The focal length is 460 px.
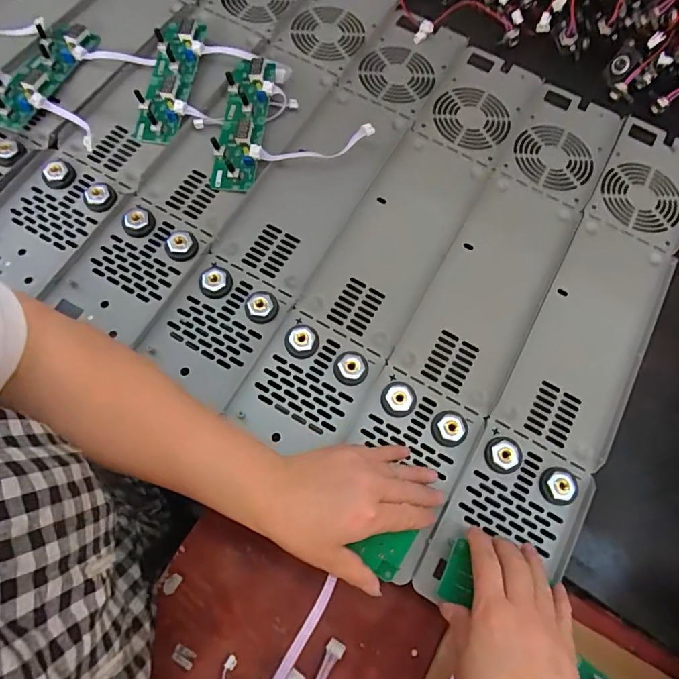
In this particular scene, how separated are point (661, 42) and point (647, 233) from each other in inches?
8.46

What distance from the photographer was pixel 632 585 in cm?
38.8

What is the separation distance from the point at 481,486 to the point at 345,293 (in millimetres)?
210

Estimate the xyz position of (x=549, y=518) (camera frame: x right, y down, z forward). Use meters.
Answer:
(0.176, 0.149, 0.385)

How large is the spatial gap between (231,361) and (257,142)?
234 millimetres

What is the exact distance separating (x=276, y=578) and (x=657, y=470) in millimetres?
349

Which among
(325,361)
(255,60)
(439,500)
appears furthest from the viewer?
(255,60)

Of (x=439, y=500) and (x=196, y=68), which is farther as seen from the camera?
(x=196, y=68)

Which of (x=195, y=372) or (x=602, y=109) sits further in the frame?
(x=602, y=109)

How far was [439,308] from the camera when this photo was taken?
441mm

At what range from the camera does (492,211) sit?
18.69 inches

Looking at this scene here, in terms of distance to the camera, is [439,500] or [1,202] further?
[1,202]

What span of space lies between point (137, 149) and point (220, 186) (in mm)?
100

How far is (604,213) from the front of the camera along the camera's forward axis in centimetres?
48.1

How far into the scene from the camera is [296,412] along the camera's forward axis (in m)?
0.404

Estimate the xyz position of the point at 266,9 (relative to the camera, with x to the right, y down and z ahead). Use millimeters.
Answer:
(-88, -393, 551)

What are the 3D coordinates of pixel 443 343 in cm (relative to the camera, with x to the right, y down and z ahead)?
(9.6, 0.3, 42.9)

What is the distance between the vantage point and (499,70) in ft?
1.792

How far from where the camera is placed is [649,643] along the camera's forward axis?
39.4 cm

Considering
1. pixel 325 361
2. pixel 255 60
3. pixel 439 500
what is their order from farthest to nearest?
1. pixel 255 60
2. pixel 325 361
3. pixel 439 500

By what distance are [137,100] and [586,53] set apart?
0.522 m

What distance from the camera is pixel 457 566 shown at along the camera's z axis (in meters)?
0.347

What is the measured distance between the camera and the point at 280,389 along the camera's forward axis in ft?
1.340
